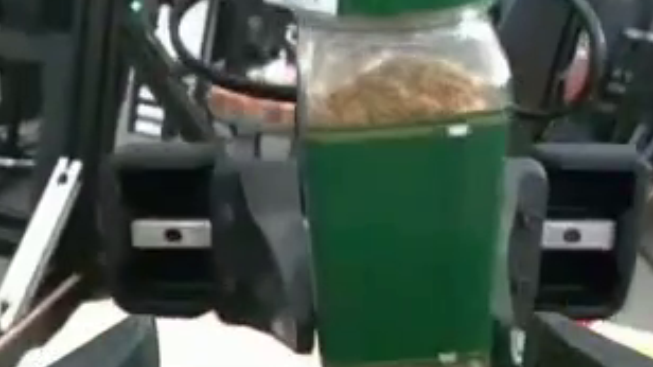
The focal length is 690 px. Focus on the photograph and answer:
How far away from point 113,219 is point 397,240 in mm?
125

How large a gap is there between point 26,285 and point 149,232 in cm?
35.1

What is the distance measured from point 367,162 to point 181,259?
122mm

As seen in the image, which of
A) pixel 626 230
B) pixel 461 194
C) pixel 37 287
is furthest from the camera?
pixel 37 287

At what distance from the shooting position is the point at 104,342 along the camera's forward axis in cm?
9.1

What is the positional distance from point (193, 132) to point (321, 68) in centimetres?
53.1

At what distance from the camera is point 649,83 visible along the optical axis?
361.1 centimetres

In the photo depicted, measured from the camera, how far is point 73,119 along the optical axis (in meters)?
0.586

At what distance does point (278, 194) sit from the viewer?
0.219 m

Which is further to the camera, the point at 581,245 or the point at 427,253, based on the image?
the point at 581,245

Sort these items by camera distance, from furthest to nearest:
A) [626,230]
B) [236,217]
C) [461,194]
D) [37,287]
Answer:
[37,287] → [626,230] → [236,217] → [461,194]

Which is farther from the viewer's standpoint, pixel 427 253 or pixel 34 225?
pixel 34 225

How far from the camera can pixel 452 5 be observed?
13.8 cm

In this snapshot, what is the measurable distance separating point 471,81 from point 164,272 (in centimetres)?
14.9

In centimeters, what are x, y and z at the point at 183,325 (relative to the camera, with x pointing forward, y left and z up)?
(52.1, 11.0, -10.9)

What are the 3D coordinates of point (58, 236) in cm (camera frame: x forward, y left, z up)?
(57.7, 22.8, -4.5)

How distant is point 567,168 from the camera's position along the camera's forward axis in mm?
239

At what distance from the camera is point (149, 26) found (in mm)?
599

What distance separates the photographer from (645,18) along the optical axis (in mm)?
3783

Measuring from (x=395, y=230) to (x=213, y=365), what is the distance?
14.55 inches

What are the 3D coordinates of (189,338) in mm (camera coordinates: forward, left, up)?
(509, 103, -116)

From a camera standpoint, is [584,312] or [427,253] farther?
[584,312]

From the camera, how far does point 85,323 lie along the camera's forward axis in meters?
0.500
